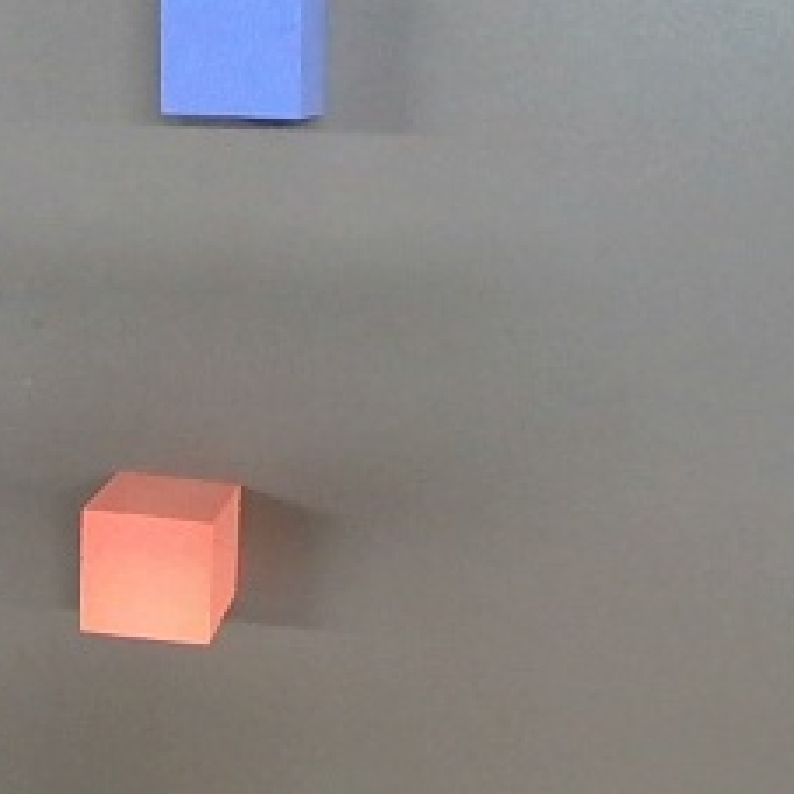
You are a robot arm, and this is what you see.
**is the orange block at <155, 529> thinner than 120 millimetres across
A: Yes B: No**
A

**Estimate how far from the lens the orange block at <155, 529> is.
A: 900 millimetres B: 616 millimetres**
B

